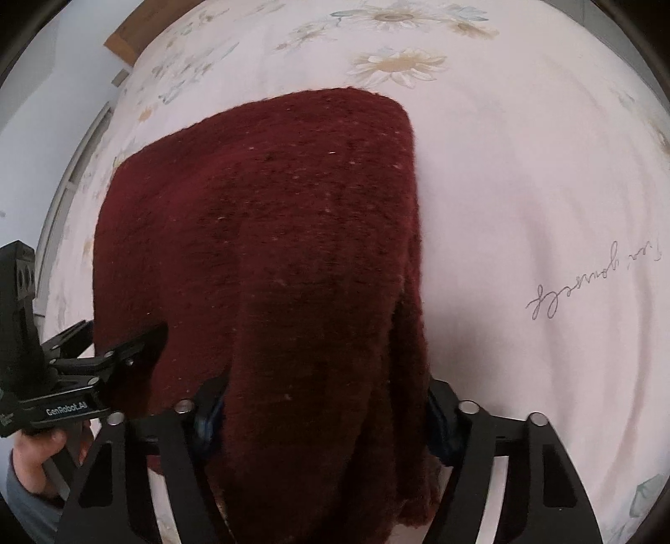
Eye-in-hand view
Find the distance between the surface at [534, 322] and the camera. 9.4 centimetres
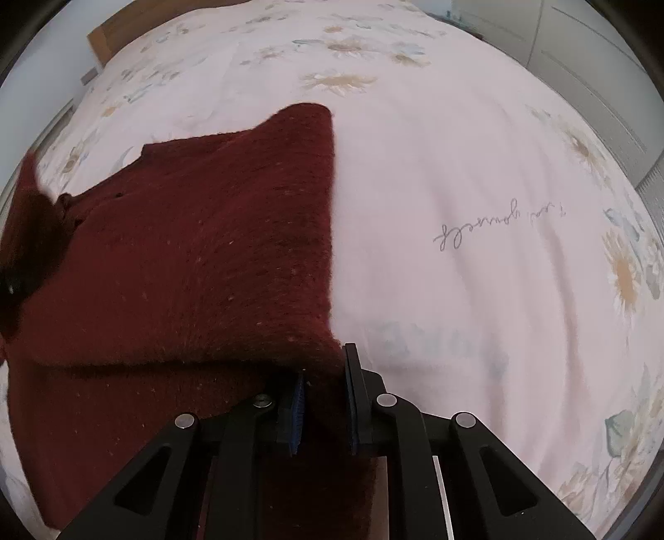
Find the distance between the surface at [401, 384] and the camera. 11.1 centimetres
